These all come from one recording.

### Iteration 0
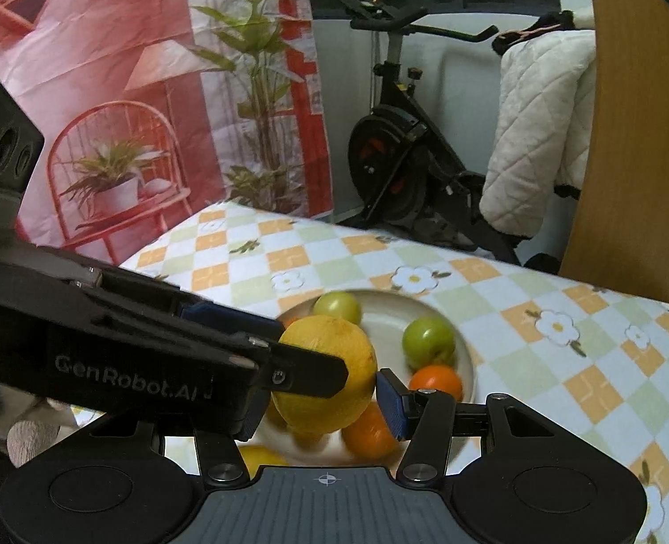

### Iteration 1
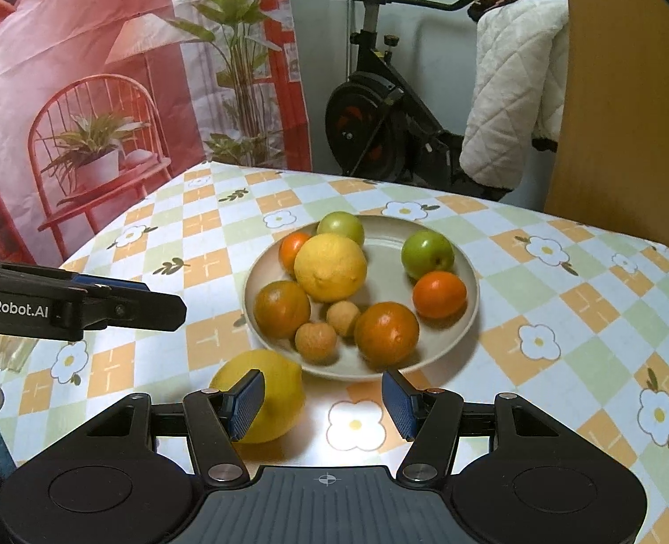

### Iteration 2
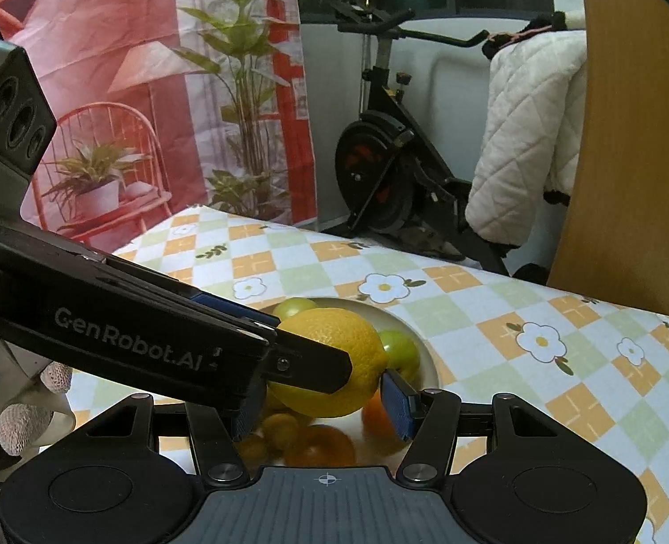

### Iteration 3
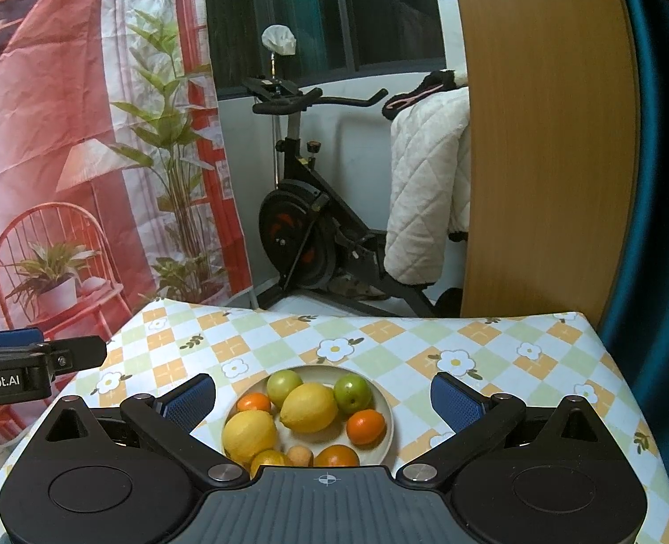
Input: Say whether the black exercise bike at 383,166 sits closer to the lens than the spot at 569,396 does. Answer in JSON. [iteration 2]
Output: {"estimate": false}
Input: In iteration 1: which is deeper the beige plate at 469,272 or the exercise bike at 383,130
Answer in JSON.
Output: {"estimate": "exercise bike"}
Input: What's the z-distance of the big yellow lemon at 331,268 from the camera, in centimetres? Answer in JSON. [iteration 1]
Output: {"estimate_cm": 24.4}
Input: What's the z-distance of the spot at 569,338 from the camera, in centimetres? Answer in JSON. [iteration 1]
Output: {"estimate_cm": 23.0}
